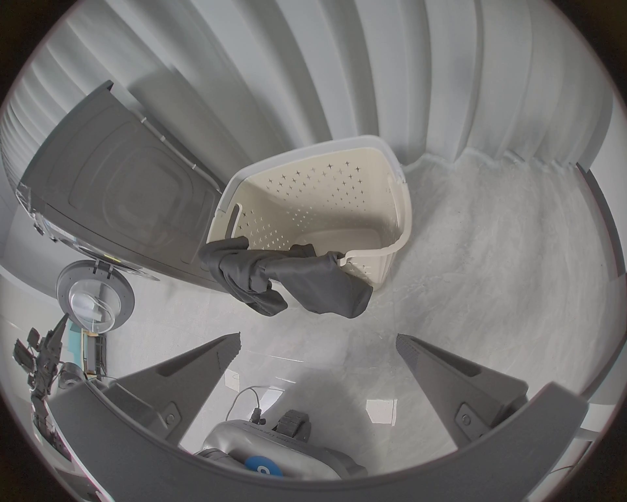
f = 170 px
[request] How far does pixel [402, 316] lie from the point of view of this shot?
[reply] around 44.8 centimetres
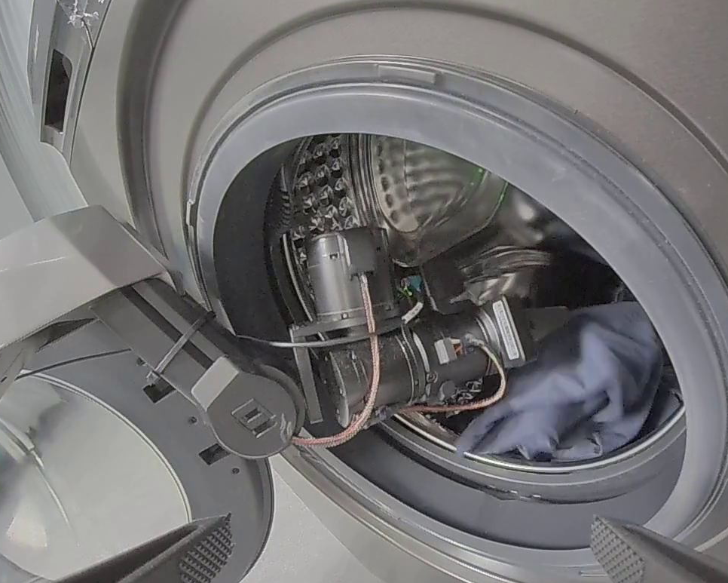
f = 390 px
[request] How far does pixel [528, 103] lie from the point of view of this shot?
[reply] around 8.8 centimetres
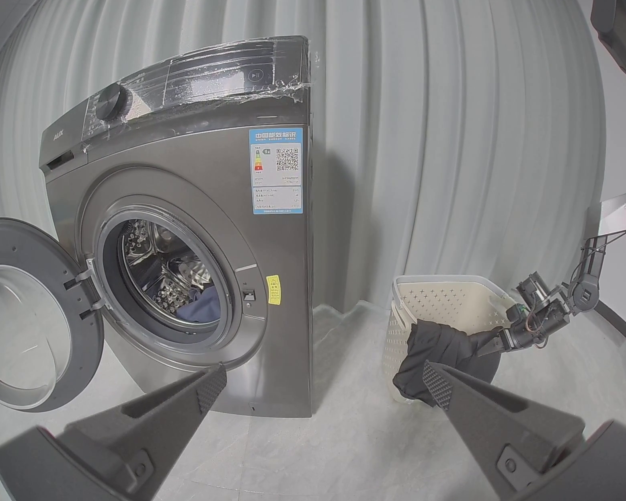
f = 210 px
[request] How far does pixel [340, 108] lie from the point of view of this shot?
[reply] around 68.1 centimetres
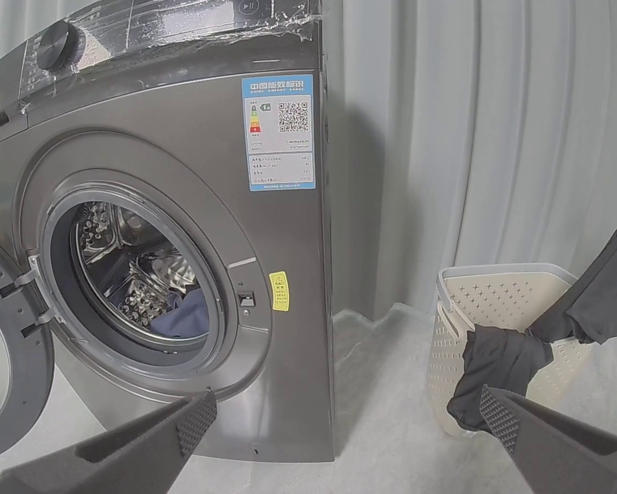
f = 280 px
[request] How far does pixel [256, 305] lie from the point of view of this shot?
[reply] around 35.2 centimetres
